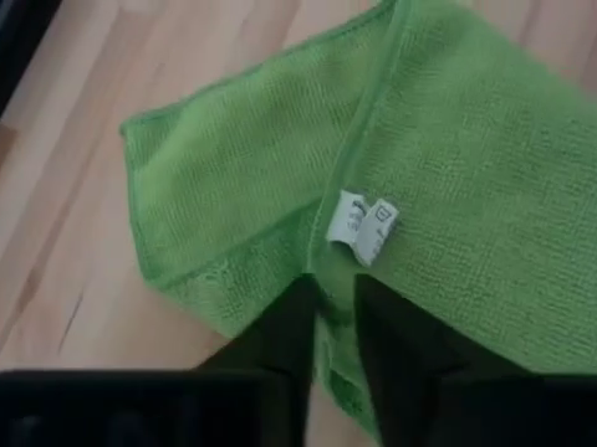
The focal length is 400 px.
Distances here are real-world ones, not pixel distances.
What distance is there between point column 337, row 216 and point column 472, row 198?
=> The distance is about 5 cm.
What distance is there between point column 488, row 178 and point column 542, row 220?
=> The distance is about 2 cm.
What distance is there between point column 168, row 313 and point column 209, row 263?
=> The distance is about 3 cm.
Distance from camera: which is greater, point column 168, row 313 or point column 46, row 207?
=> Point column 46, row 207, by depth.
Please report the distance between the lens and point column 488, row 178.
=> Looks like 14 cm.
How far does the camera sit from point column 209, row 263?
=> 14 cm, roughly.
How far back from the lens is point column 337, row 216?
=> Its depth is about 14 cm.
Find the depth of point column 542, row 220.
=> 13 cm from the camera.
